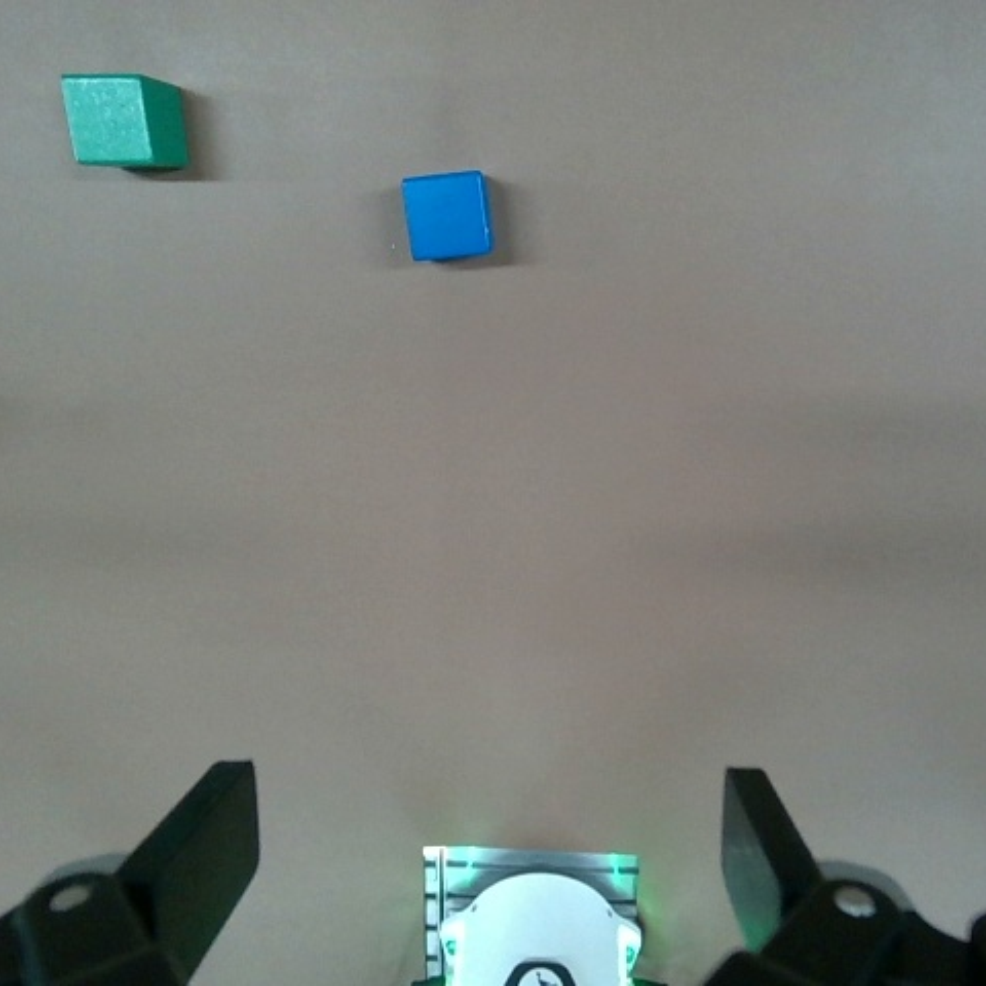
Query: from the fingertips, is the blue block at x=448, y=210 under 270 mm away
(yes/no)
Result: No.
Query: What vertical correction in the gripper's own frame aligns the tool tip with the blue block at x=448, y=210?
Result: 197 mm up.
